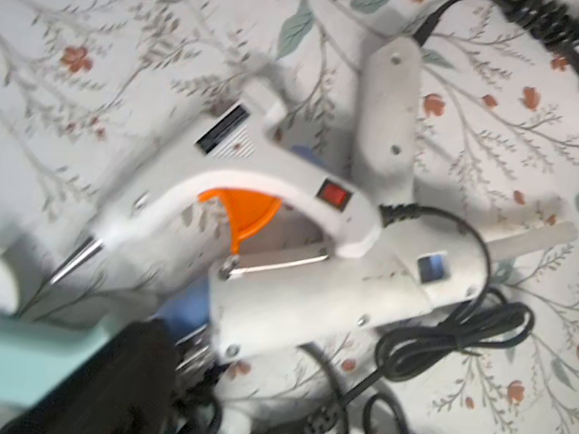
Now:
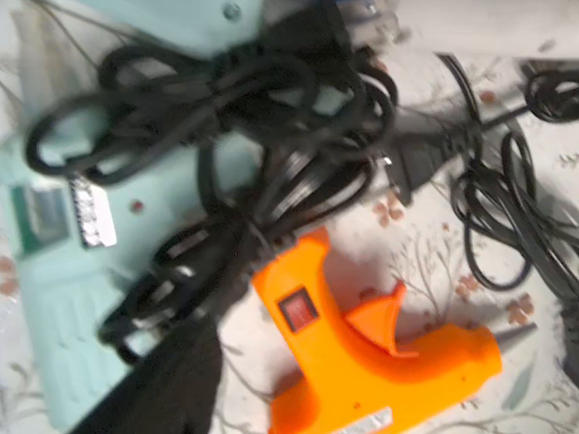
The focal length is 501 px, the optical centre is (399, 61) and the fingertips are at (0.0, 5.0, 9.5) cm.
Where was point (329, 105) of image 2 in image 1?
out of view
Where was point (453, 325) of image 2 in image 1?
out of view
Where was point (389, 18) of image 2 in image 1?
[216, 343]
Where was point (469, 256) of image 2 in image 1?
out of view
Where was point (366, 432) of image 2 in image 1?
out of view
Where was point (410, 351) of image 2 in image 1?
out of view
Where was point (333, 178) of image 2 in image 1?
out of view
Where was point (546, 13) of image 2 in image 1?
[351, 297]
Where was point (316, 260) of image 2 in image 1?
out of view
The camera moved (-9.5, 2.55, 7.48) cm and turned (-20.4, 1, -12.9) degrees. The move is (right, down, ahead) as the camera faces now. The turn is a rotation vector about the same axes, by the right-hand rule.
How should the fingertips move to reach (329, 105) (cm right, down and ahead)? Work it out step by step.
Same point in image 1: out of view, so can't triangulate
Depth: about 15.0 cm
Right of the camera = (x - centre x) * depth / focal length = (329 - 399) * 15.0 / 501 = -2.1 cm
Down from the camera = (y - centre y) * depth / focal length = (105 - 61) * 15.0 / 501 = 1.3 cm
From the fingertips = (right, down, depth) - fingertips = (-2.1, 1.3, 15.0) - (0.0, 5.0, 9.5) = (-2.1, -3.7, 5.5) cm
Would closing now pinch that exact spot? no
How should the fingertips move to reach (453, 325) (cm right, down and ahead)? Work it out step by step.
Same point in image 1: out of view, so can't triangulate
Depth: about 23.1 cm
Right of the camera: about 2.5 cm
Down from the camera: about 11.4 cm
From the fingertips = (right, down, depth) - fingertips = (2.5, 11.4, 23.1) - (0.0, 5.0, 9.5) = (2.5, 6.4, 13.6) cm
Would closing now pinch that exact spot? no
